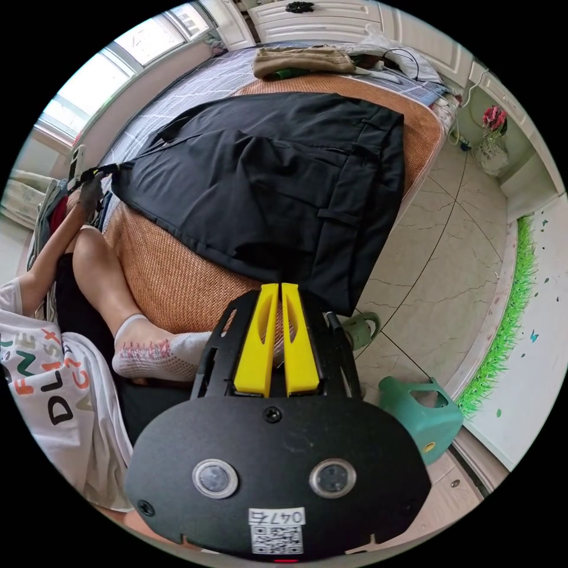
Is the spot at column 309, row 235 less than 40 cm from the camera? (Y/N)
Y
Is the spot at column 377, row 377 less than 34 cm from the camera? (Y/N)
N
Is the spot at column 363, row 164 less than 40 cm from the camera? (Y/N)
Y
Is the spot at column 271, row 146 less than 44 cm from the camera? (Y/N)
Y
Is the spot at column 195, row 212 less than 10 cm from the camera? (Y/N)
N
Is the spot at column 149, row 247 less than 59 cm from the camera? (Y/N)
Y
